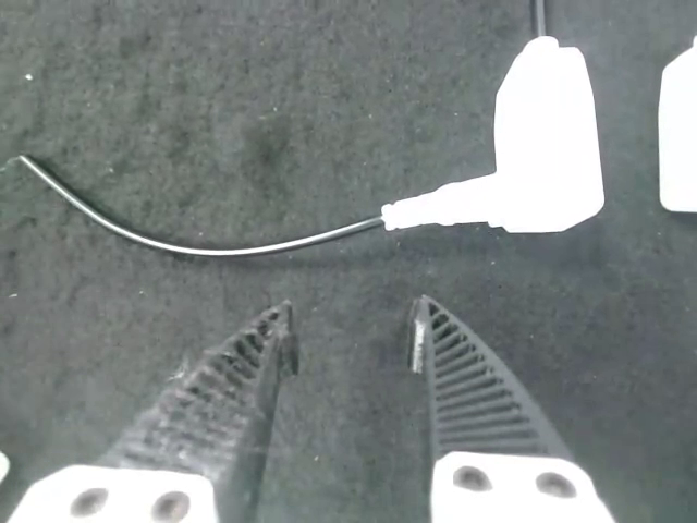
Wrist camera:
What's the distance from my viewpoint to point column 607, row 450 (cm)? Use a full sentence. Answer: The z-distance from the camera to point column 607, row 450 is 14.9 centimetres.
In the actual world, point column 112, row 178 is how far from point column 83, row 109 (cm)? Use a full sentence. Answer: The 3D distance between point column 112, row 178 and point column 83, row 109 comes to 2.6 centimetres.
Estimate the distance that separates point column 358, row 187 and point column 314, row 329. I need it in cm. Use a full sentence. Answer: The distance separating point column 358, row 187 and point column 314, row 329 is roughly 4.8 centimetres.
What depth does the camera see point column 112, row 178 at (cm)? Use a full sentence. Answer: From the viewpoint of this photo, point column 112, row 178 is 16.5 centimetres away.
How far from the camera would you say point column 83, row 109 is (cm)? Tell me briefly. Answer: The scene depth at point column 83, row 109 is 16.8 centimetres.
